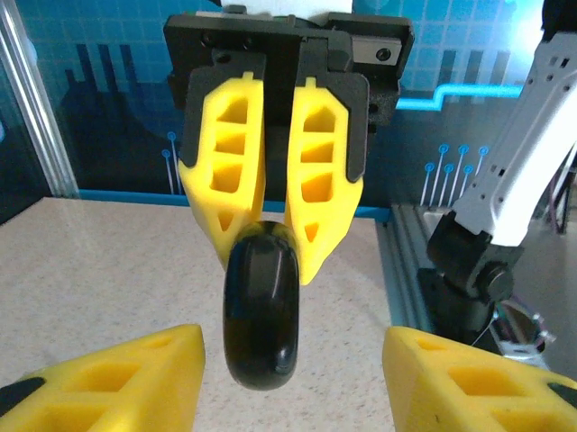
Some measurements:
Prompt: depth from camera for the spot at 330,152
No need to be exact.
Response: From the viewpoint of this photo, the spot at 330,152 is 12 centimetres away.

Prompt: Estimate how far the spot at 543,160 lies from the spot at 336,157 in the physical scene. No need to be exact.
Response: The Euclidean distance from the spot at 336,157 to the spot at 543,160 measures 31 centimetres.

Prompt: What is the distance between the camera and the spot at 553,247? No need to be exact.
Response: From where the picture was taken, the spot at 553,247 is about 60 centimetres away.

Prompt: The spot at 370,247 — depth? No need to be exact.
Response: Looking through the camera, the spot at 370,247 is about 60 centimetres away.

